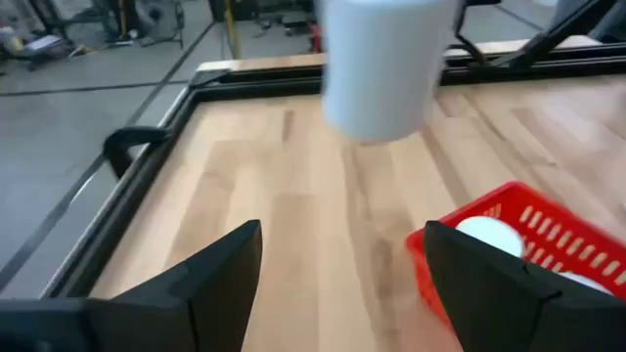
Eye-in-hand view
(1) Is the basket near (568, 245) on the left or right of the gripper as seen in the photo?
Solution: right
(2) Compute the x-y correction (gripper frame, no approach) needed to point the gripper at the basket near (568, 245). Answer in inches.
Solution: right 6.4, down 2.4
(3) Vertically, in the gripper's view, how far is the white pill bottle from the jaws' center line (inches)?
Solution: up 2.4
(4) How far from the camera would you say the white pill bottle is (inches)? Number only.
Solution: 3.1
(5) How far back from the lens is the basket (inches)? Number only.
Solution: 8.4
